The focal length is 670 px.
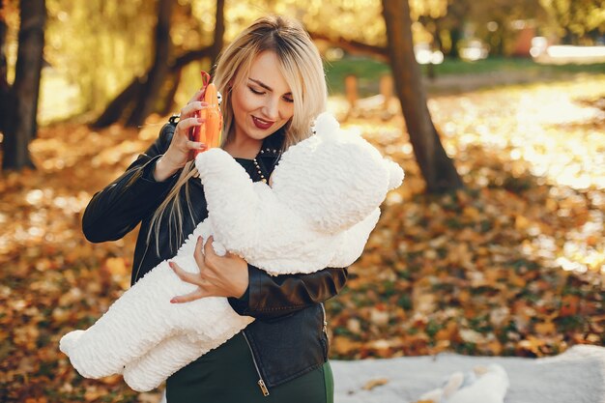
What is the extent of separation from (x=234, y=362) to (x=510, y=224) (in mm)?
5134

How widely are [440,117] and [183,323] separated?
41.2 ft

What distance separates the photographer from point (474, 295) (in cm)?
536

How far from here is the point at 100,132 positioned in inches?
531

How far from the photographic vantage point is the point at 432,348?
4.61 m

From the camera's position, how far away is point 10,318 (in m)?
4.92

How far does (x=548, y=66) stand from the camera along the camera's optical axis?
81.6ft

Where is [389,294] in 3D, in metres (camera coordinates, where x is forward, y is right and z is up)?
(5.57, 0.73, -0.77)

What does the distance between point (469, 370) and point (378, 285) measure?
1.94 m

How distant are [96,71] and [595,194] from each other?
9.66 metres

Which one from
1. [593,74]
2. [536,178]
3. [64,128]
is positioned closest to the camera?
[536,178]

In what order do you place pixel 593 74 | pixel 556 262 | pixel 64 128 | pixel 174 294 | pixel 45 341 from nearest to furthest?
pixel 174 294
pixel 45 341
pixel 556 262
pixel 64 128
pixel 593 74

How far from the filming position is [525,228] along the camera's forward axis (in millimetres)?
6398

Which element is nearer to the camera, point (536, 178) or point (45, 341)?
point (45, 341)

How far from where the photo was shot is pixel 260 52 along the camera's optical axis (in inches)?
81.0

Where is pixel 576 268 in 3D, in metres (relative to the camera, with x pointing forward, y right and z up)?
(5.42, 2.22, -0.54)

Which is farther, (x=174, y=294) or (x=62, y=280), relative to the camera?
(x=62, y=280)

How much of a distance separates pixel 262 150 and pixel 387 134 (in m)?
9.65

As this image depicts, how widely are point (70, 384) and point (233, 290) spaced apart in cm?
294

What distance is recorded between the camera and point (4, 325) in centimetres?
484

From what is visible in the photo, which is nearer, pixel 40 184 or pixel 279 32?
pixel 279 32

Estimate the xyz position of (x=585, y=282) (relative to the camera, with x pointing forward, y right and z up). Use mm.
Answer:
(5172, 2188, -628)

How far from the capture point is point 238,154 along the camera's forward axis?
2.20 m
